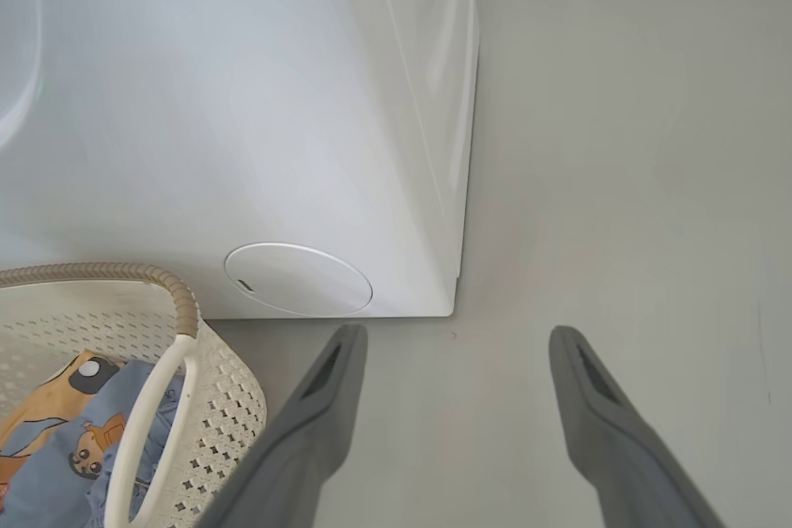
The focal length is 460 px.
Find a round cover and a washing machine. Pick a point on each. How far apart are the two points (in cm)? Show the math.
Round cover: at (297, 278), depth ~ 33.0 cm
Washing machine: at (218, 112), depth ~ 22.0 cm
Difference in the image plane ~ 8.5 cm
Depth difference = 33.0 - 22.0 = 11.0 cm
Distance = sqrt(difference in the image plane**2 + depth difference**2) = sqrt(8.5**2 + 11.0**2) = 13.9 cm
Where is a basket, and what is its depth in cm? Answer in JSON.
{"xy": [218, 385], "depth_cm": 29.0}
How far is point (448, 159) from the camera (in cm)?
35.3
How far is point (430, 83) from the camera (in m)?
0.304
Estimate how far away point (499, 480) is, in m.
0.339
